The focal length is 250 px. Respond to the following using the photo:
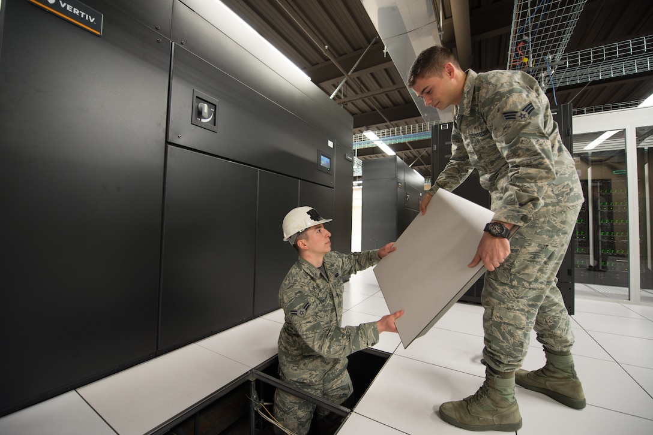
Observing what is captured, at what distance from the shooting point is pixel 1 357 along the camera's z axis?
0.91 meters

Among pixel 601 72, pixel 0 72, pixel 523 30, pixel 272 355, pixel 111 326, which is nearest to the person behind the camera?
pixel 0 72

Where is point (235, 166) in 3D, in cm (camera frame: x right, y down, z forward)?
(-66, -37, 183)

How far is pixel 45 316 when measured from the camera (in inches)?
39.5

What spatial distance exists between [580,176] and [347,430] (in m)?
5.02

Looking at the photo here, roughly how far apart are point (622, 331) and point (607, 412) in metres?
1.41

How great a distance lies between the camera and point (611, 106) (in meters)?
5.45

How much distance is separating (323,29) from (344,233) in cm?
284

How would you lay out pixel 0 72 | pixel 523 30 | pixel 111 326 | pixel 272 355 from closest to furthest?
pixel 0 72 → pixel 111 326 → pixel 272 355 → pixel 523 30

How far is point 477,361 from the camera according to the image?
1425 millimetres

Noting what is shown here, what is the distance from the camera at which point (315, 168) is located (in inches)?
109

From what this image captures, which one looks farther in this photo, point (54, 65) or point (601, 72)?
point (601, 72)

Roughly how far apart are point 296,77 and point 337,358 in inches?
96.1

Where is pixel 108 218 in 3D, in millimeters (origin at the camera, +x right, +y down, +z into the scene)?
(-1018, 4, 1182)

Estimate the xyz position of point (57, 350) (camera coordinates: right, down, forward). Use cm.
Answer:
(-110, 55, 104)

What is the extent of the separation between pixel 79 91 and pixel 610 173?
5.87 meters

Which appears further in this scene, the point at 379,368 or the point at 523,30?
the point at 523,30

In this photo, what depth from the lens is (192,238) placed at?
1.55 metres

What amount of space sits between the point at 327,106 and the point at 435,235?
240cm

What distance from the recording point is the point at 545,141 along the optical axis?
2.72 feet

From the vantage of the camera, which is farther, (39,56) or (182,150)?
(182,150)

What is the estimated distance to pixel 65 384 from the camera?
1068 millimetres

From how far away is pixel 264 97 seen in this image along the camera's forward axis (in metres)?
2.11
